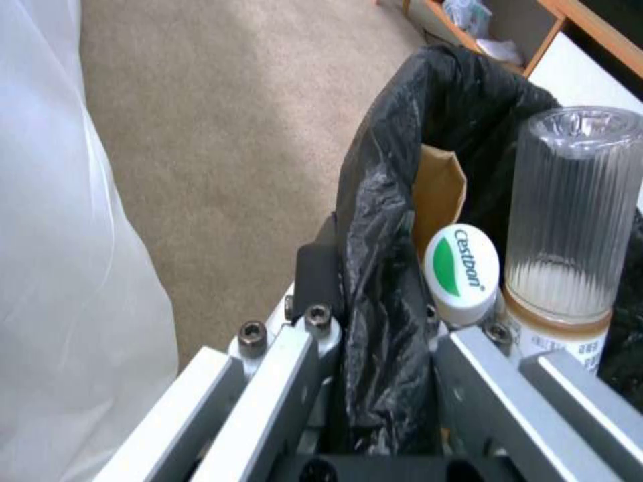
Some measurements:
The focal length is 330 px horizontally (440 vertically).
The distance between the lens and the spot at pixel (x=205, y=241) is 574 mm.
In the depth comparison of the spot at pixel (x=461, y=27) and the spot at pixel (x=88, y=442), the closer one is the spot at pixel (x=88, y=442).
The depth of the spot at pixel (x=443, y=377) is 89 mm.
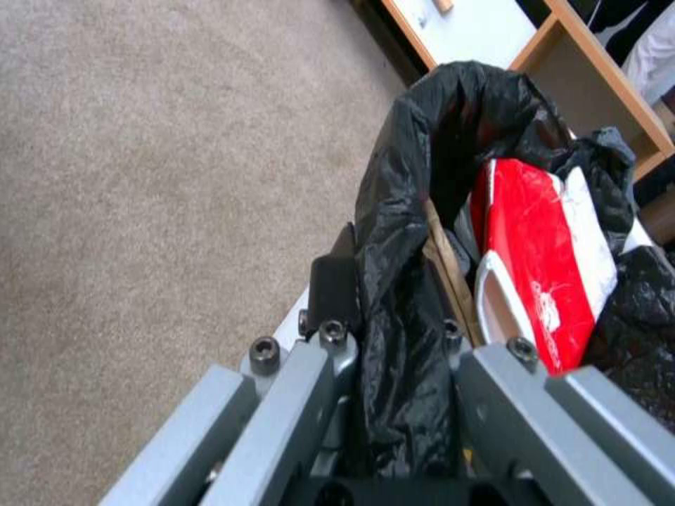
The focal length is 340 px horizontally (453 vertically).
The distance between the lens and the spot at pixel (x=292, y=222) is 592 mm.
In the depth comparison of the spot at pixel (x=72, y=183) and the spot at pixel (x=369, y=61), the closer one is the spot at pixel (x=72, y=183).
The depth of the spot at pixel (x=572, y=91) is 851 mm.
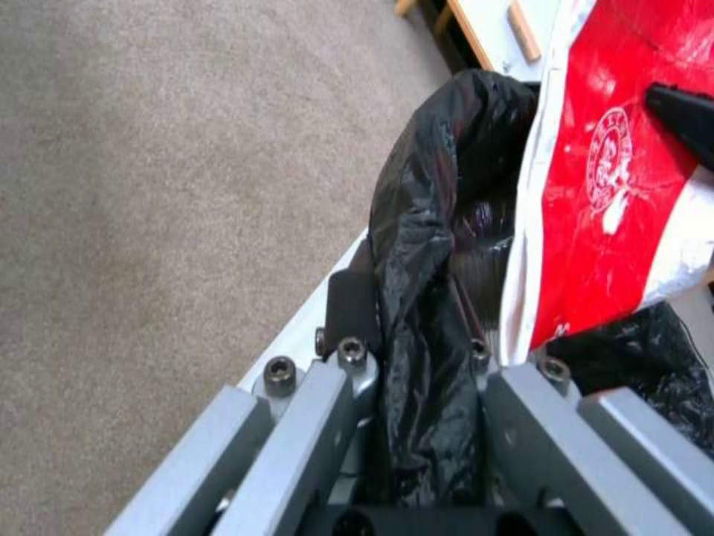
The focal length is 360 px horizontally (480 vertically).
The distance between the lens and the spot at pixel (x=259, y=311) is 472 mm.
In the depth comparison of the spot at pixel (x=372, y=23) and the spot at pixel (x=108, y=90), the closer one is the spot at pixel (x=108, y=90).
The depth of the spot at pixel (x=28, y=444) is 304 mm.
